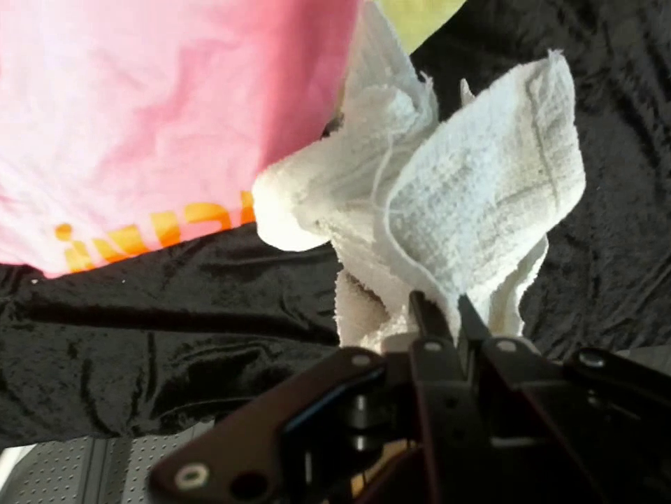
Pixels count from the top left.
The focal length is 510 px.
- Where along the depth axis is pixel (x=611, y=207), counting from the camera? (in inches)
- About 17.9 inches.
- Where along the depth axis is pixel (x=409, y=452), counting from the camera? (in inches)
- About 3.7 inches.
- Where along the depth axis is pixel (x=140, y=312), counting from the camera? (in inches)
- About 19.2 inches.
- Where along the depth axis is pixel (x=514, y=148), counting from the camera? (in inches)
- About 7.2 inches.
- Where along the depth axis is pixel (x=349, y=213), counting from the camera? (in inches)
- About 7.1 inches.
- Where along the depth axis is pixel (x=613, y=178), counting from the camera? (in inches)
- About 17.3 inches.
